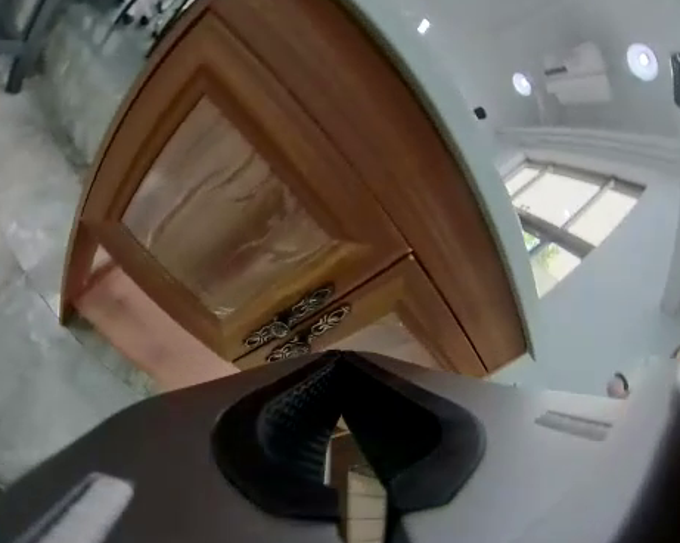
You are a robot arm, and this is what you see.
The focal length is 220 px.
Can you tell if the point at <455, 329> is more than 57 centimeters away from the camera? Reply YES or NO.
NO
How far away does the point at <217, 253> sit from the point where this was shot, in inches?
Maybe 8.0 inches.
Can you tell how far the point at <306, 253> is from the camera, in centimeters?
Roughly 20.0 centimeters.
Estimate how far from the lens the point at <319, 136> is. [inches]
It's roughly 5.7 inches from the lens.
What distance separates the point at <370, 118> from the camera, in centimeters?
It's about 13.8 centimeters away.
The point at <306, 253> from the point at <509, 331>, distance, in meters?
Around 0.275 meters.
